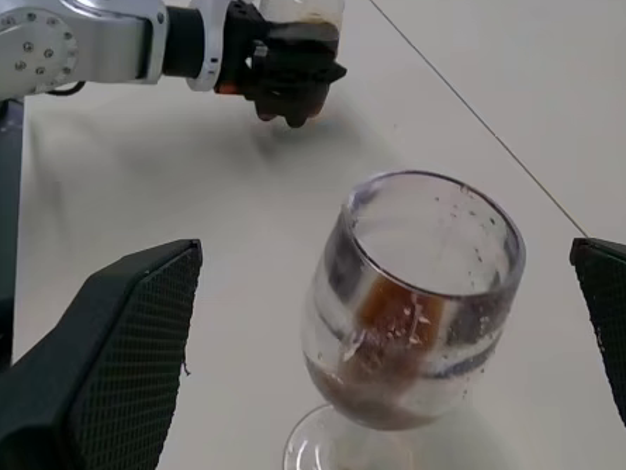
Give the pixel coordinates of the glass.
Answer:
(415, 304)

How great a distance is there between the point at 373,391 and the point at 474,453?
0.441 feet

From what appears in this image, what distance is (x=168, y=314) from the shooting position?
3.40 inches

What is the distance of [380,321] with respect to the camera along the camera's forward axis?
177mm

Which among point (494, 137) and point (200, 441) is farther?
point (494, 137)

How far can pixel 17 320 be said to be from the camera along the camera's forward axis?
33.4cm

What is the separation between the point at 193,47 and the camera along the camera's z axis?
14.18 inches

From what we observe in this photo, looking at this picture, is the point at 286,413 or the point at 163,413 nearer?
the point at 163,413

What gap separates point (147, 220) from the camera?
0.391 meters

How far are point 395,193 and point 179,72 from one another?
234 millimetres

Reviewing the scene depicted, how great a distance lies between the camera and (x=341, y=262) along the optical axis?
0.603ft

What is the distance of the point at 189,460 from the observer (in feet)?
0.930

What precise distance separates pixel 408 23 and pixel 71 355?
2.003ft

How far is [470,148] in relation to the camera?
1.519 feet

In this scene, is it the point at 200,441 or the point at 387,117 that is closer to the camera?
the point at 200,441

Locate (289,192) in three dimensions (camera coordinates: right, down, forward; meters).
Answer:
(-0.017, -0.033, 0.416)

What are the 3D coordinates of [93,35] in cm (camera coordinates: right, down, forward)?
(-13.2, -12.1, 33.3)

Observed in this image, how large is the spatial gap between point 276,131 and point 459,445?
27.8 centimetres
